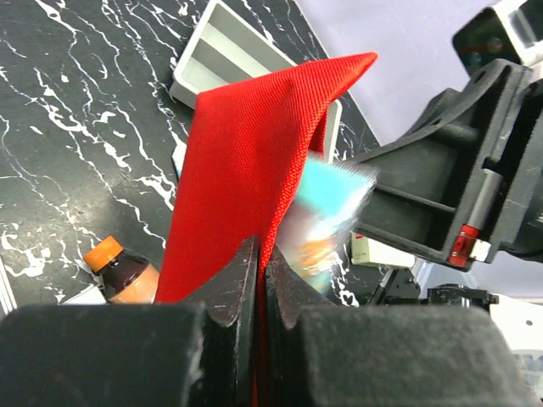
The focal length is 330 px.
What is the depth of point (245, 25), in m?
0.423
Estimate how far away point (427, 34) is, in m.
0.511
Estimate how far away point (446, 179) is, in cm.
16.8
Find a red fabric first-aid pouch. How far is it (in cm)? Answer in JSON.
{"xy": [257, 126], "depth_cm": 14.8}
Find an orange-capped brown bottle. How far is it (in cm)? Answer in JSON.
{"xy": [131, 277], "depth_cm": 26.8}
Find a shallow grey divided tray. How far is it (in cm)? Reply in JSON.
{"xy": [206, 58], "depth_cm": 39.8}
